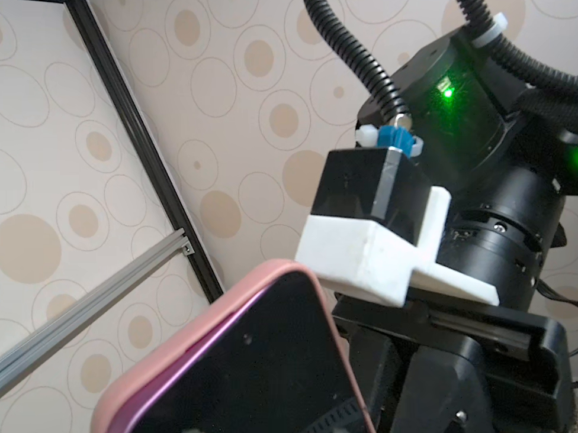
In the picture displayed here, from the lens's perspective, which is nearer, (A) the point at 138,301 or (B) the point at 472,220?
(B) the point at 472,220

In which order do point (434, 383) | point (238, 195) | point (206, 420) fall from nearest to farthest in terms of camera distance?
point (206, 420) → point (434, 383) → point (238, 195)

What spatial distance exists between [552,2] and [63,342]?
0.852 m

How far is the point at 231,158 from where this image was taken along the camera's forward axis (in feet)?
2.675

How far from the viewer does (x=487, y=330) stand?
17.0 centimetres

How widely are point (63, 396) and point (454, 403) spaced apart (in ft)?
2.079

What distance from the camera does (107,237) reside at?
0.741 meters

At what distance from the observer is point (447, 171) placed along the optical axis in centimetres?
20.8

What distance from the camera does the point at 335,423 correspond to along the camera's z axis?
0.444ft

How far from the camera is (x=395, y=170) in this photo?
131 mm

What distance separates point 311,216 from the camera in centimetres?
14.3

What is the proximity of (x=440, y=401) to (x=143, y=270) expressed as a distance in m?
0.693

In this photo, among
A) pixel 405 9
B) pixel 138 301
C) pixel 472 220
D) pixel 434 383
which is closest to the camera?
pixel 434 383

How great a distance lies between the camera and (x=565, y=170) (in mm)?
224

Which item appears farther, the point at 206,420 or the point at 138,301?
the point at 138,301

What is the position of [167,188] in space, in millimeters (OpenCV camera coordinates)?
(-274, -57, 874)

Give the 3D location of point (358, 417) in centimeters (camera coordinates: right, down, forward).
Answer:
(2.4, 6.7, 14.3)

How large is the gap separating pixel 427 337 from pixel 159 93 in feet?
2.608

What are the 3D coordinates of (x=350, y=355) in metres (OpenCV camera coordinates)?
(0.027, 0.060, 0.185)

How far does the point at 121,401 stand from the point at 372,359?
4.66 inches

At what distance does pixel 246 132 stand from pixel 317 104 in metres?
0.153

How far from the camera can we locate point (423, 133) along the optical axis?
20.0cm

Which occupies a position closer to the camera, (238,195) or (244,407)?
(244,407)
